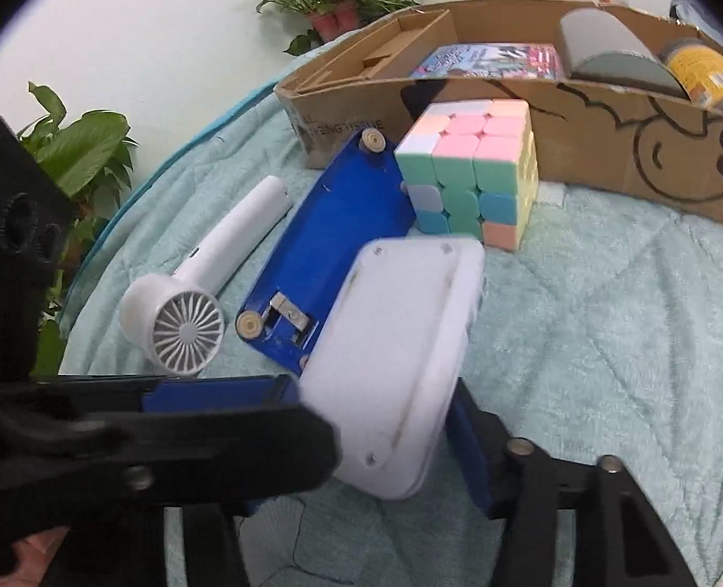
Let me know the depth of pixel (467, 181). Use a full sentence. The distance between the lens and pixel (467, 181) is 13.0 centimetres.
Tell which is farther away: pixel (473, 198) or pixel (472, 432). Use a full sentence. Comparing how far pixel (473, 198) and pixel (472, 432) are from the camera, the farther is pixel (473, 198).
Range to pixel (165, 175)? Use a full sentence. Pixel (165, 175) is at a depth of 36.9 centimetres.
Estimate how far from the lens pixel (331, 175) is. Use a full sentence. The z-distance from the camera to pixel (331, 175) is 16.1 centimetres.
